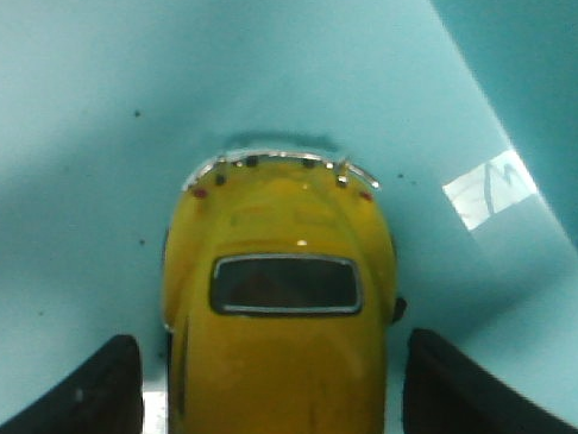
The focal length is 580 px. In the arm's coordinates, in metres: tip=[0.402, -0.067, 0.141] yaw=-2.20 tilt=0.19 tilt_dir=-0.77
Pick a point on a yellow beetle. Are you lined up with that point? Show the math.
Yellow beetle: pixel (278, 354)
Spot straight below the gripper: (267, 403)
Offset right in the image: about 0.000 m
Offset up in the image: about 0.016 m
Image right, in the arm's axes = (cos(yaw), sin(yaw)) = (cos(-2.20), sin(-2.20)) = (-0.589, -0.808)
Image up, in the arm's axes = (-sin(yaw), cos(yaw)) = (0.808, -0.589)
Move = offset right * image right + offset up * image up = 0.000 * (-0.589, -0.808) + 0.016 * (0.808, -0.589) = (0.013, -0.009) m
New position = tip + move = (0.402, -0.067) + (0.013, -0.009) = (0.415, -0.076) m
Length of the move = sqrt(0.013^2 + (-0.009)^2) = 0.016 m
Lined up (within 0.02 m)? 0.016 < 0.02, so yes
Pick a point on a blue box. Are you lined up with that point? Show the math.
Blue box: pixel (31, 107)
Spot straight below the gripper: (267, 403)
Offset right in the image: about -0.049 m
Offset up in the image: about 0.056 m
Image right, in the arm's axes = (cos(yaw), sin(yaw)) = (cos(-2.20), sin(-2.20)) = (-0.589, -0.808)
Image up, in the arm's axes = (-sin(yaw), cos(yaw)) = (0.808, -0.589)
Move = offset right * image right + offset up * image up = -0.049 * (-0.589, -0.808) + 0.056 * (0.808, -0.589) = (0.074, 0.007) m
New position = tip + move = (0.402, -0.067) + (0.074, 0.007) = (0.476, -0.060) m
Length of the move = sqrt(0.074^2 + 0.007^2) = 0.074 m
Lined up (within 0.02 m)? 0.074 >= 0.02, so no
